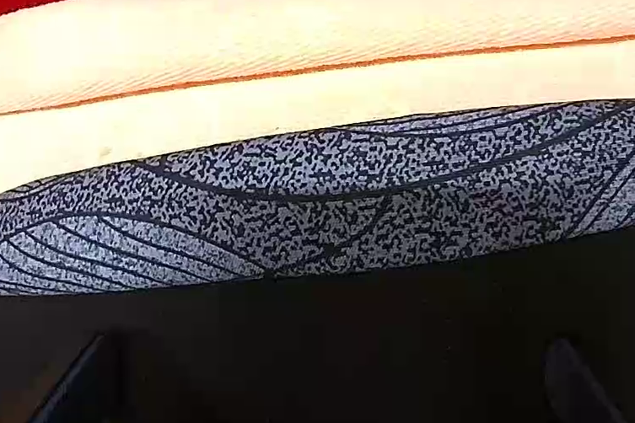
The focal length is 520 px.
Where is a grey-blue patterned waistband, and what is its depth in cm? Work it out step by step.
Pixel: (411, 190)
Edge pixels: (333, 129), (352, 272)
Size in pixels = √((352 − 333)² + (272 − 129)²) = 144 px
Real size ≈ 3.5 cm
Depth = focal length × real size / size in pixels = 520 × 3.5 / 144 = 12.6 cm
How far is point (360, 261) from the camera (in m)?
0.123
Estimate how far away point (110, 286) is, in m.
0.130
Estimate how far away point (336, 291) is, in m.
0.125
